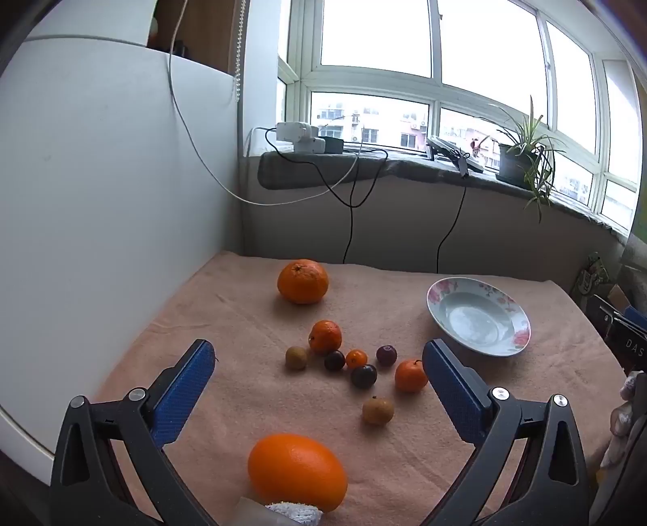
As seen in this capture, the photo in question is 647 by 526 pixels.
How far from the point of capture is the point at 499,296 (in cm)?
33.7

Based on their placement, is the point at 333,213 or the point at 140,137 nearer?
the point at 140,137

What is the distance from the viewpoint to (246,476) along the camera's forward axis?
0.15m

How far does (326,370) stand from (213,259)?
1.063 feet

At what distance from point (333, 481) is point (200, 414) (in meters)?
0.15

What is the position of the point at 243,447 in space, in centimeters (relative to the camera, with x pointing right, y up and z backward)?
(-6.6, -15.7, -17.0)

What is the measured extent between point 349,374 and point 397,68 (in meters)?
1.38

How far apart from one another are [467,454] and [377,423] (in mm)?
101

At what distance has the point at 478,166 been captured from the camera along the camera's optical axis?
2.262ft

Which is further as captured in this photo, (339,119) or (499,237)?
(339,119)

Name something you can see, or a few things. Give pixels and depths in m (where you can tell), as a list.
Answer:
- large orange [297, 476]: 0.113 m
- empty floral plate [478, 316]: 0.328 m
- pink towel-covered table [251, 401]: 0.217 m
- white wall panel [101, 202]

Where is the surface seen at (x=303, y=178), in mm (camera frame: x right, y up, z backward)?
(-33, 203, -532)

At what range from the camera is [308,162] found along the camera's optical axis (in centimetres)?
47.6

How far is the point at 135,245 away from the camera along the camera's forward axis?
0.25 metres

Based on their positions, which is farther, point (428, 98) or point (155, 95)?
point (428, 98)

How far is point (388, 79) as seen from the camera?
0.94 metres

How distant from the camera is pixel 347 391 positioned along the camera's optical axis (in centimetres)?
23.3

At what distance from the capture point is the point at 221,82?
36.6 cm
